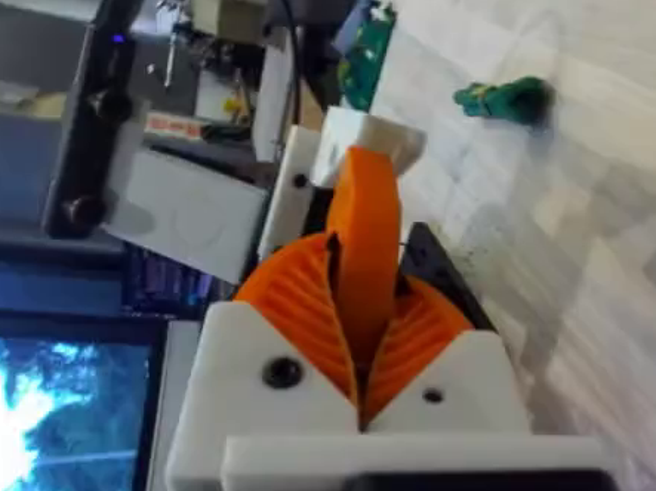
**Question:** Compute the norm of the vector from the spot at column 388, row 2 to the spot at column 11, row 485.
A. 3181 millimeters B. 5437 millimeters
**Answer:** A

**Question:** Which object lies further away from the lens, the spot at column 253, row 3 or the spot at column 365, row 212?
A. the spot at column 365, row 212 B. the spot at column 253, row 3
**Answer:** B

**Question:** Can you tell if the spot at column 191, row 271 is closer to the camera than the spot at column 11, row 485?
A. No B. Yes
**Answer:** B

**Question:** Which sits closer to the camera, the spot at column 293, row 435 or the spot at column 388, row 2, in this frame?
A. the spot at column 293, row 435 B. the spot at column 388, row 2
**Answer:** A

